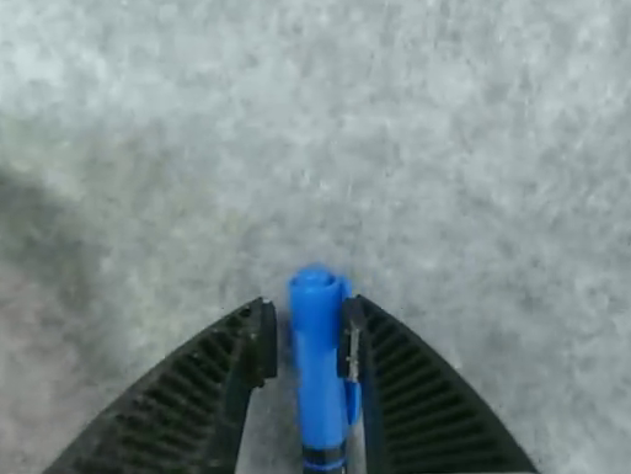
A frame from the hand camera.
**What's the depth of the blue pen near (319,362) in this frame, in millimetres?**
123

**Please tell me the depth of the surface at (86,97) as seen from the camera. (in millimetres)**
120

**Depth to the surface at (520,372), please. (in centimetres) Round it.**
13

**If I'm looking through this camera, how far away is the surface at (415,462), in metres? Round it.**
0.08

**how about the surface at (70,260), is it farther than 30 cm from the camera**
nope

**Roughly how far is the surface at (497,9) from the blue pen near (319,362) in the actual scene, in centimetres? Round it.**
8

